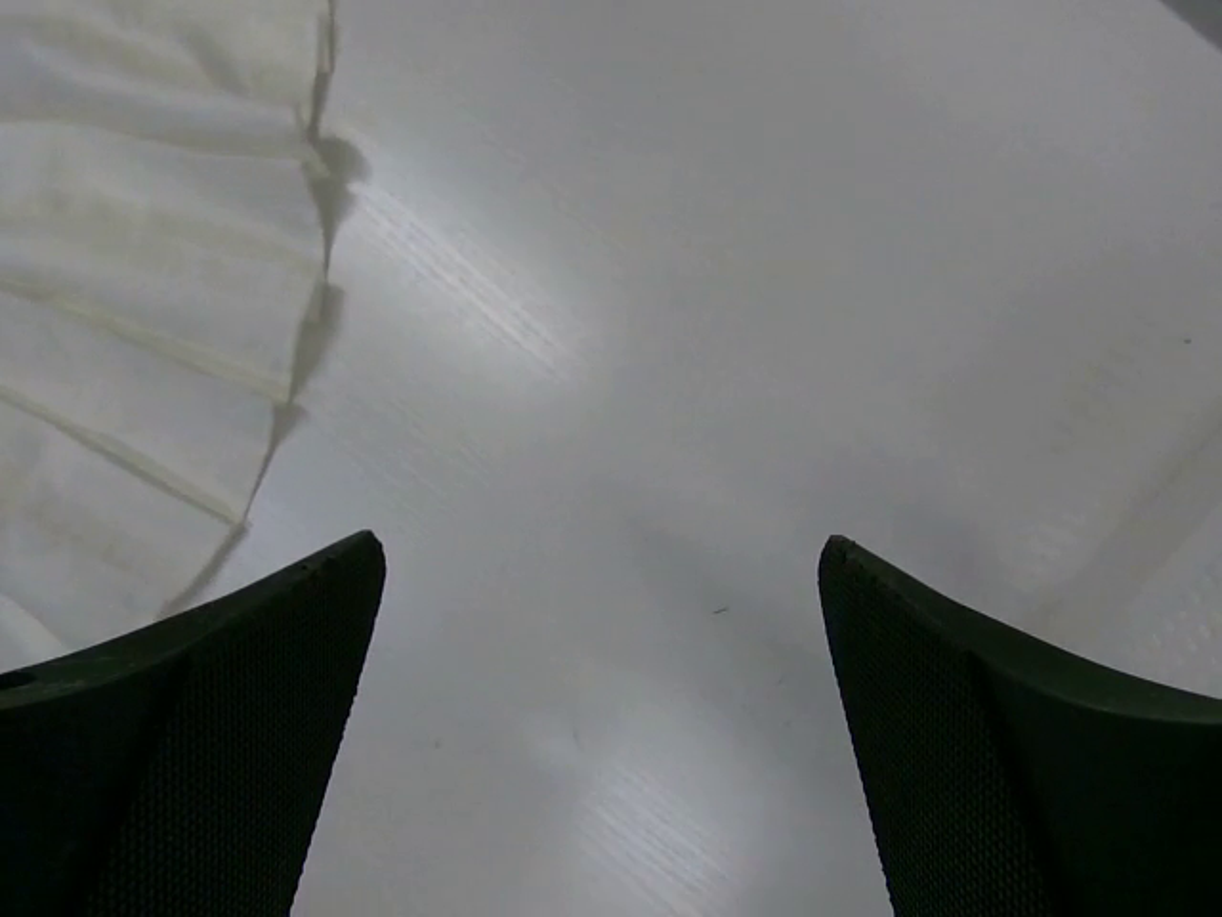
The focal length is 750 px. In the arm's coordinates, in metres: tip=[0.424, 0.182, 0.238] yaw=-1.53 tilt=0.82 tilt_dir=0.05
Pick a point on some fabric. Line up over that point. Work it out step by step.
Fabric: at (163, 249)
Spot straight below the gripper: (622, 469)
Gap right in the image ≈ -0.229 m
Gap up in the image ≈ 0.108 m
Image right, in the arm's axes = (cos(yaw), sin(yaw)) = (cos(-1.53), sin(-1.53)) = (0.041, -0.999)
Image up, in the arm's axes = (-sin(yaw), cos(yaw)) = (0.999, 0.041)
Move = gap right * image right + gap up * image up = -0.229 * (0.041, -0.999) + 0.108 * (0.999, 0.041) = (0.099, 0.233) m
Goal = tip + move = (0.424, 0.182) + (0.099, 0.233) = (0.523, 0.415) m
Length of the move = sqrt(0.099^2 + 0.233^2) = 0.253 m
Already lined up (within 0.02 m)? 0.253 >= 0.02, so no
